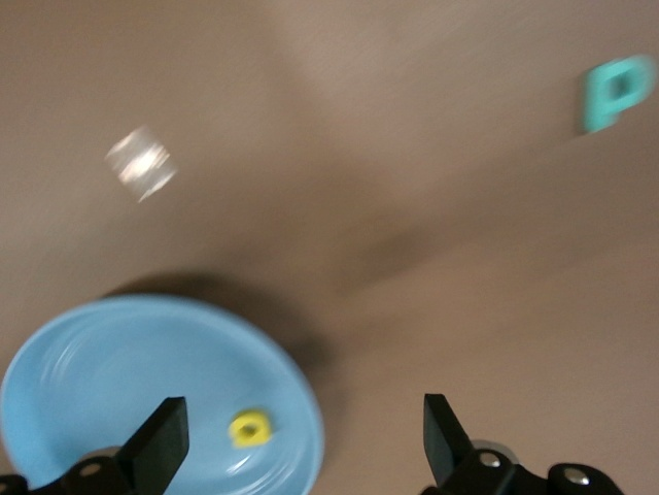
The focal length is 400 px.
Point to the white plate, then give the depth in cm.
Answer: I can't answer that: there isn't a white plate in the photo.
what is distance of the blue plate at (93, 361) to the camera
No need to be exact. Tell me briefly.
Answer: Somewhere near 25 centimetres.
